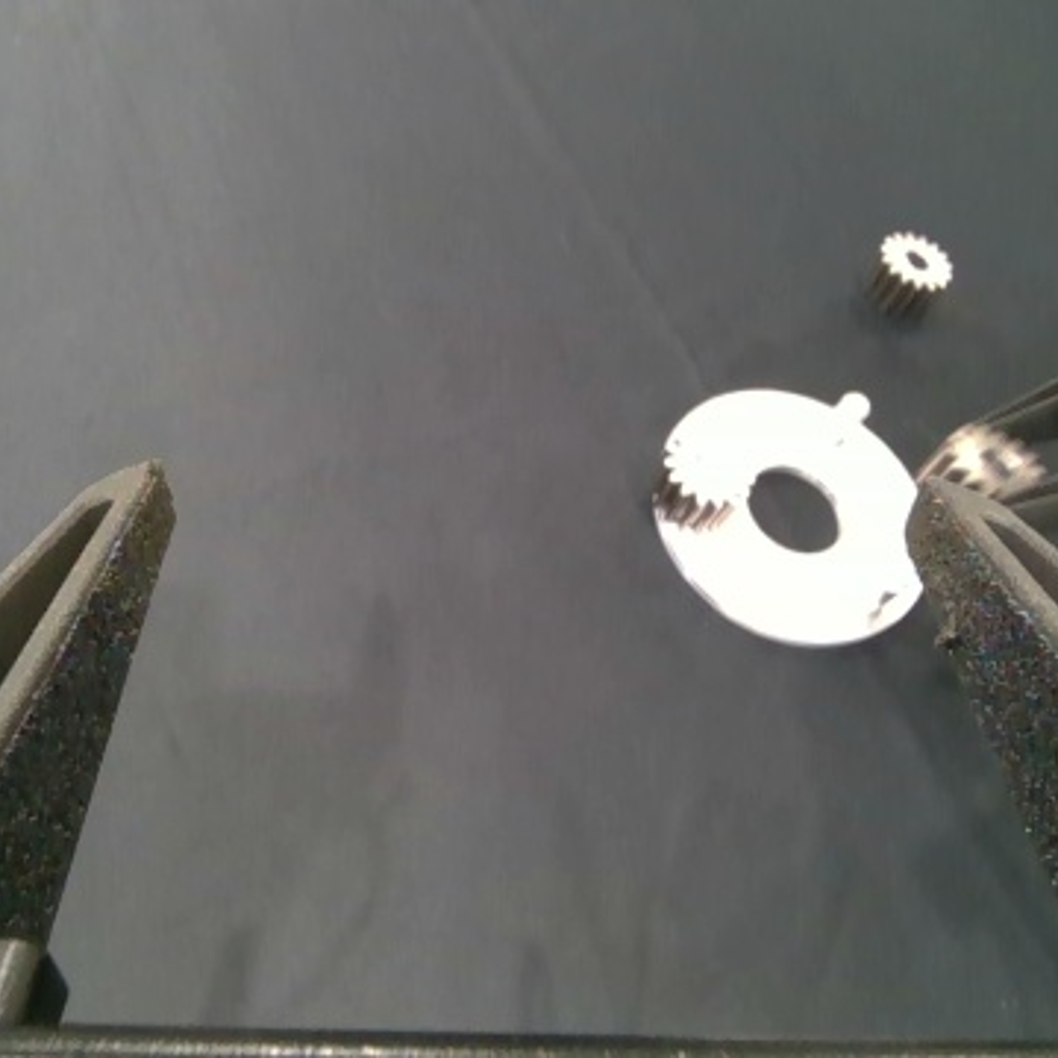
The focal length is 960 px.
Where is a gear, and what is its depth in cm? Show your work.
Location: (915, 265)
Edges: (876, 303), (934, 245)
Size in pixels = √((934 − 876)² + (303 − 245)²) = 82 px
True size ≈ 4.7 cm
Distance = focal length × true size ÷ size in pixels = 960 × 4.7 ÷ 82 = 55.0 cm
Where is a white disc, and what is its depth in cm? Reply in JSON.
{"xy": [818, 601], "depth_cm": 44.1}
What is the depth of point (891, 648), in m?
0.439
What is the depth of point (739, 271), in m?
0.547
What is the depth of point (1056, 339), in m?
0.560
